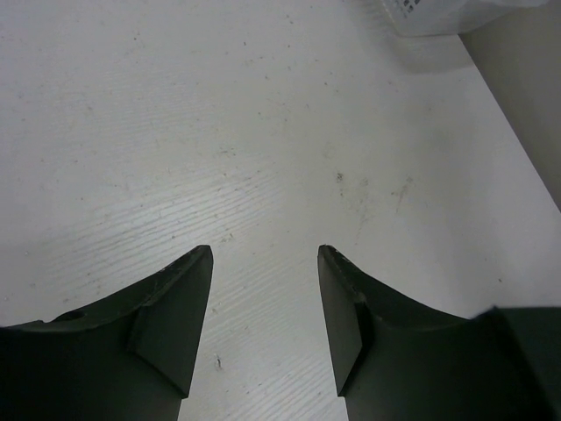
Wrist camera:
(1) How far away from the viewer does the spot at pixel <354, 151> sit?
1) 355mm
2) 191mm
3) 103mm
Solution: 1
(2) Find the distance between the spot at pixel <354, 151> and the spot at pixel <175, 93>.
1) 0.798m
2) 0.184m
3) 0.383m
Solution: 2
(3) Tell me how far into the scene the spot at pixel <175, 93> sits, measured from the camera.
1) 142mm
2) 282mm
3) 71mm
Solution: 2
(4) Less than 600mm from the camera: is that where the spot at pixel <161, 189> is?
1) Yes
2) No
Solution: 1
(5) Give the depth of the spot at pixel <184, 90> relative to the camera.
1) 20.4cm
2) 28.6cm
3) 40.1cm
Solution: 2
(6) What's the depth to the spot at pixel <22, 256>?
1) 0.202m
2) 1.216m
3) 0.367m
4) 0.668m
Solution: 1
